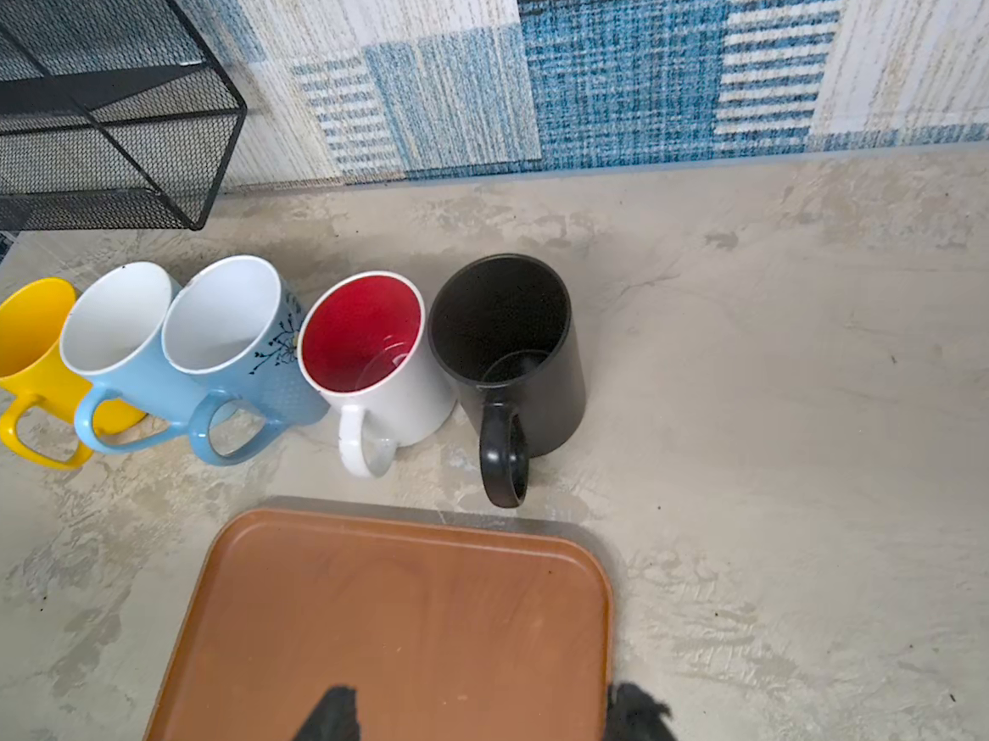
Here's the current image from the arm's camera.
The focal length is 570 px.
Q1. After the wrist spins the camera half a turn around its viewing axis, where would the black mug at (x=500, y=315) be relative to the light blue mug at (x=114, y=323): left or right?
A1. left

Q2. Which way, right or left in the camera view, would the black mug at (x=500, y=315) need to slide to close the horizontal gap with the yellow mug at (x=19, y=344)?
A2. left

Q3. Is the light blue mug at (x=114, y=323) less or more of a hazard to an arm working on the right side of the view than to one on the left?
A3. less

